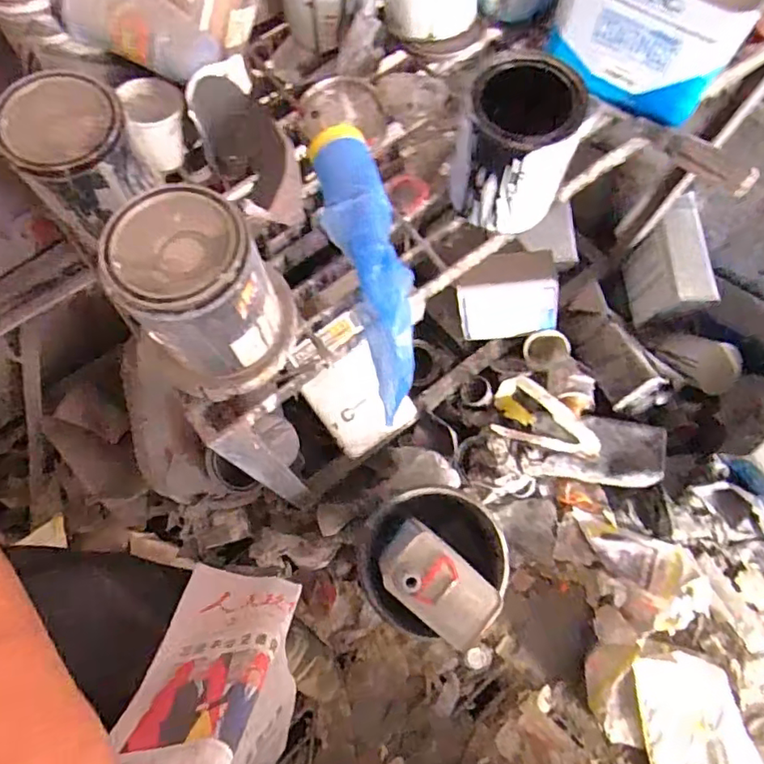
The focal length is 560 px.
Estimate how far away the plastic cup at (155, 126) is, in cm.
56.9
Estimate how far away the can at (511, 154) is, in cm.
53.4
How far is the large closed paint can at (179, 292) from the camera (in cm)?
45.1
